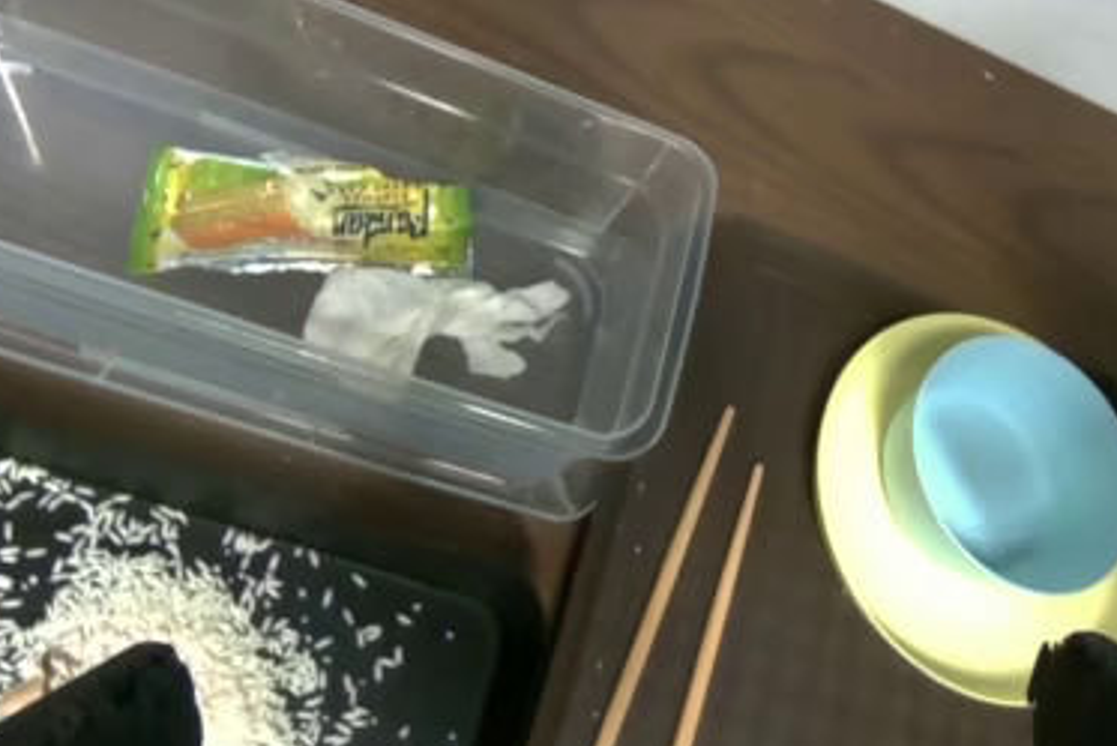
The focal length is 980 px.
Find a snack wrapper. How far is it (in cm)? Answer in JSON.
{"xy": [279, 211], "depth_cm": 40.8}
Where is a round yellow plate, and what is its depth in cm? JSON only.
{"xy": [971, 627], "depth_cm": 44.9}
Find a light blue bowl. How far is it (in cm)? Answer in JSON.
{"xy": [1025, 453], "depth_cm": 48.5}
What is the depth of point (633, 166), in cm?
39.5
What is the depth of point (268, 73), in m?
0.40
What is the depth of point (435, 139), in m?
0.41
